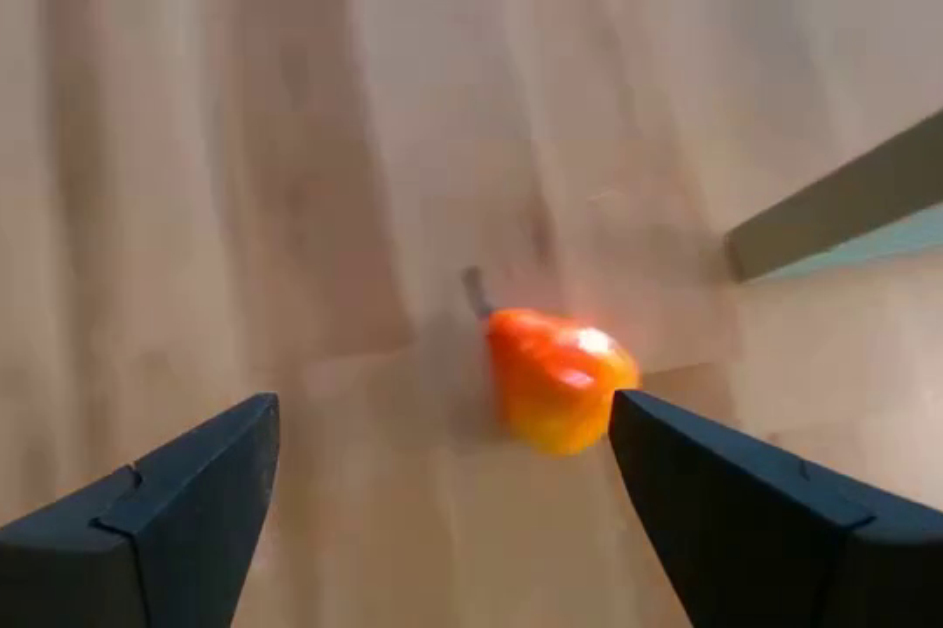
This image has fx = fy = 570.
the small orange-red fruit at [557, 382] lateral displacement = 23 mm right.
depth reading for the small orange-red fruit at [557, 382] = 122 mm.
